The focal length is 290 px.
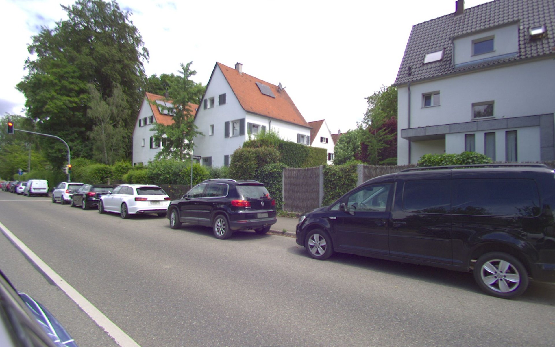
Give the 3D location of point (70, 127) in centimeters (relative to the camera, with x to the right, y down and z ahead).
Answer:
(-2657, -576, 3786)

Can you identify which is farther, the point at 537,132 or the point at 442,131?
the point at 442,131

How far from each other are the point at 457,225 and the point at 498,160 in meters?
4.73

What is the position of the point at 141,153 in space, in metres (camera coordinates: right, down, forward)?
(-16.36, -2.28, 35.77)

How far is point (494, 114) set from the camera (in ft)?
46.5

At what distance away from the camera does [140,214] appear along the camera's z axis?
1207 cm

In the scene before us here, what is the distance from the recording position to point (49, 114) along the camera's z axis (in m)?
35.4

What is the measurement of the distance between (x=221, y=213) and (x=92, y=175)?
25.0m

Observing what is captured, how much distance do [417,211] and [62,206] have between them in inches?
880

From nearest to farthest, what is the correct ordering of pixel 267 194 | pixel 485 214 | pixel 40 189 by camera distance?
pixel 485 214
pixel 267 194
pixel 40 189

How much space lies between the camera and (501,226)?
13.1ft

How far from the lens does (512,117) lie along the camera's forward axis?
1186 cm

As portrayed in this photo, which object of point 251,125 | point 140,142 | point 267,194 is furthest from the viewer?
point 140,142

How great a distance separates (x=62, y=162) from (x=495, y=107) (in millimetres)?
41380

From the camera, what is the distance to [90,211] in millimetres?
15766

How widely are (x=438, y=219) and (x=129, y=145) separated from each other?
133 feet

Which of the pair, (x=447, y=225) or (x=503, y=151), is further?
(x=503, y=151)

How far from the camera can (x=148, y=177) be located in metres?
21.0

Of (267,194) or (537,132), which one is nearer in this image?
(267,194)

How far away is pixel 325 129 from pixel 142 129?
28.9 metres

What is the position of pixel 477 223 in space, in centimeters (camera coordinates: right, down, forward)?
(298, 72, 420)

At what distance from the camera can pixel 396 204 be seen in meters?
5.00

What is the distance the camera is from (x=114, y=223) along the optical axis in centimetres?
1096
